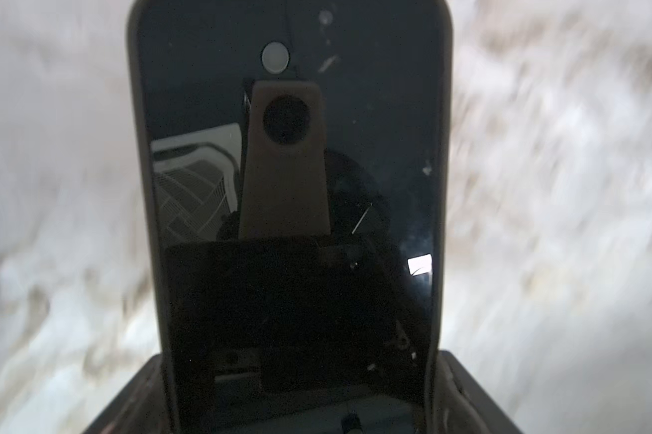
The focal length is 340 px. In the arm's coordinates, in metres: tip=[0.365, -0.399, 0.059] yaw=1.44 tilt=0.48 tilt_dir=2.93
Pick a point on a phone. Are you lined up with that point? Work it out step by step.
Phone: at (292, 72)
Where the gripper would land: (296, 315)
Gap right in the picture ~ -0.003 m
Gap up in the picture ~ 0.073 m
Picture right, in the arm's axes = (cos(yaw), sin(yaw)) = (cos(1.44), sin(1.44)) = (0.130, 0.991)
Picture up, in the arm's axes = (-sin(yaw), cos(yaw)) = (-0.991, 0.130)
Move = gap right * picture right + gap up * picture up = -0.003 * (0.130, 0.991) + 0.073 * (-0.991, 0.130) = (-0.073, 0.007) m
Goal = tip + move = (0.365, -0.399) + (-0.073, 0.007) = (0.292, -0.392) m
Distance to move = sqrt((-0.073)**2 + 0.007**2) = 0.073 m
Lined up (within 0.02 m)? 0.073 >= 0.02, so no
